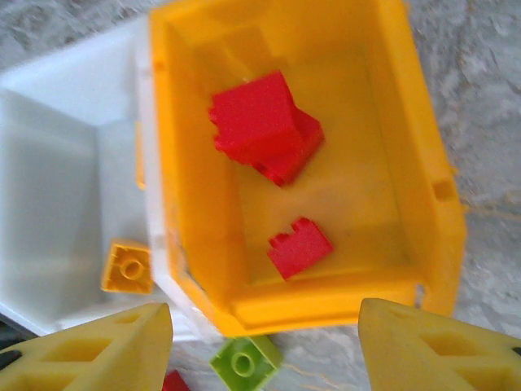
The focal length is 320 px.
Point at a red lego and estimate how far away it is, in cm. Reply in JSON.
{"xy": [295, 252], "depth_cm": 17.2}
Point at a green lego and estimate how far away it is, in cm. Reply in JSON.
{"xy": [247, 362], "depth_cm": 18.9}
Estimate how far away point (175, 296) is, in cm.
15.5
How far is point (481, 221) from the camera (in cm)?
17.8
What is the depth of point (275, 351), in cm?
19.4
